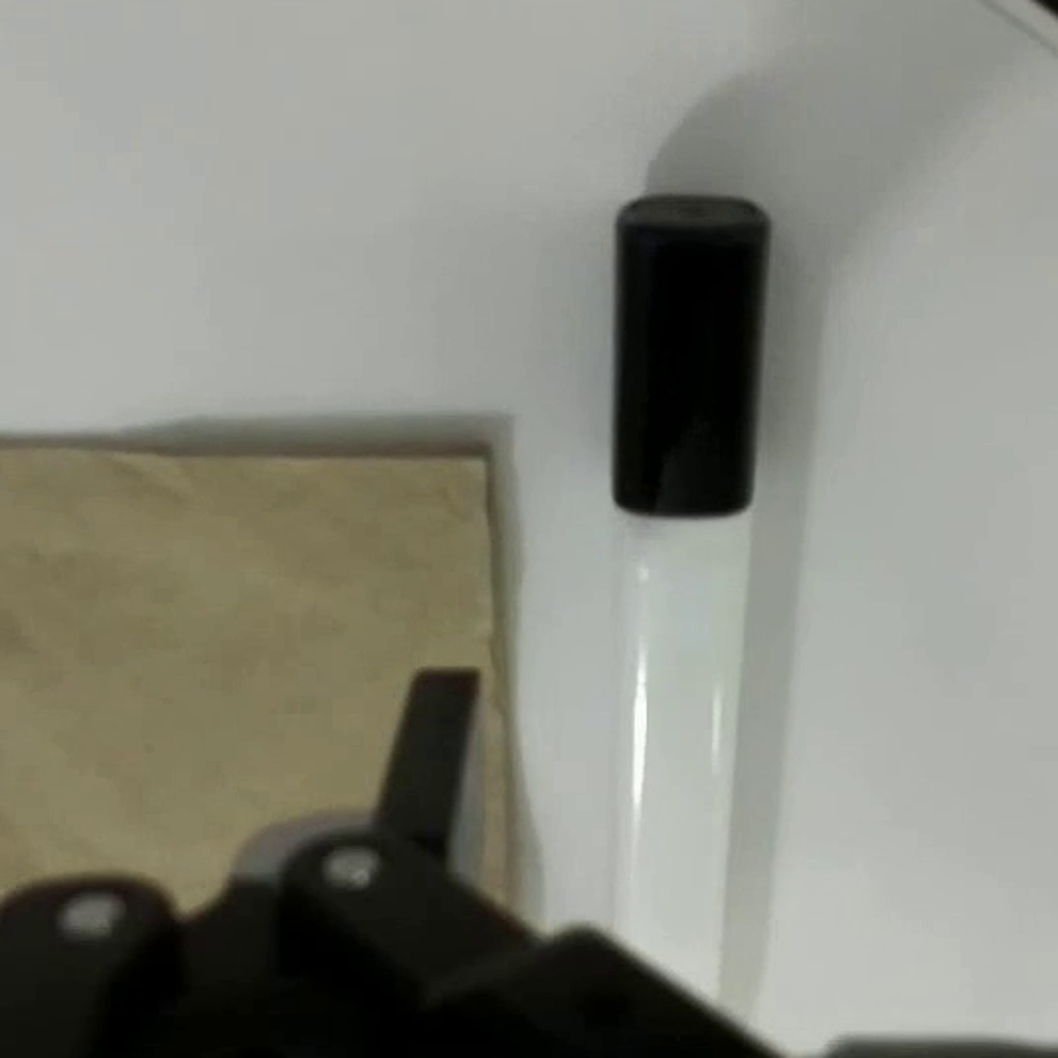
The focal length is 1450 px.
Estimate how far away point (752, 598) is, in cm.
19.7
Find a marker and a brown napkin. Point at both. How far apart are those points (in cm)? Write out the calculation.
Marker: pixel (695, 236), depth ≈ 16.1 cm
Brown napkin: pixel (97, 641), depth ≈ 20.2 cm
Offset across the image ≈ 9.3 cm
Depth offset = 20.2 - 16.1 = 4.1 cm
Straight-line distance = √(offset across the image² + depth offset²) = √(9.3² + 4.1²) = 10.2 cm
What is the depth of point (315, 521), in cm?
19.1
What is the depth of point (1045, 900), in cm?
21.9
